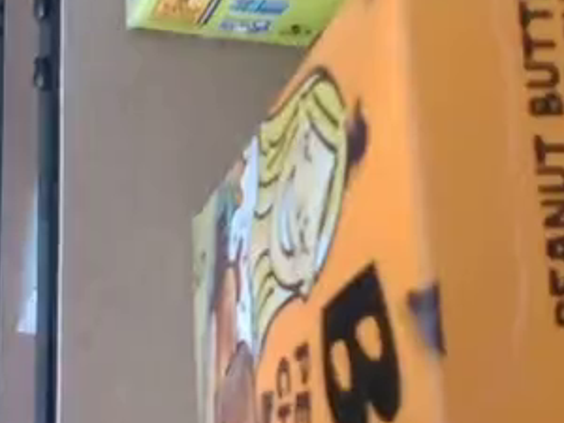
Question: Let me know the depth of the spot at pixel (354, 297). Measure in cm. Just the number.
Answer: 14.6

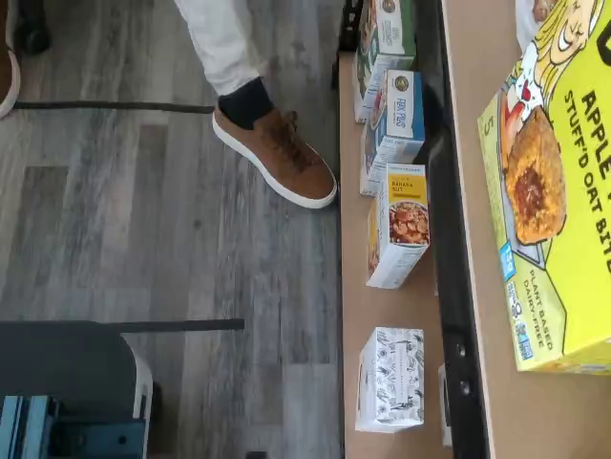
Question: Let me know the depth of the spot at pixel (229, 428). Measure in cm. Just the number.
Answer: 95.9

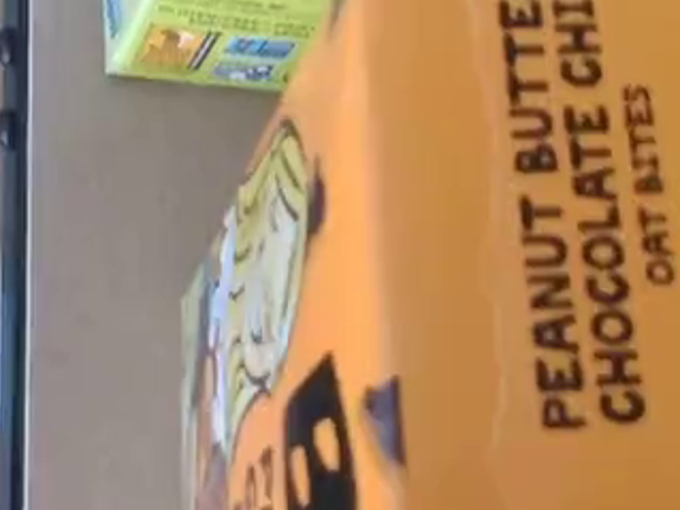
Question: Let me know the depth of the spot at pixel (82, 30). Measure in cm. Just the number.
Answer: 28.1

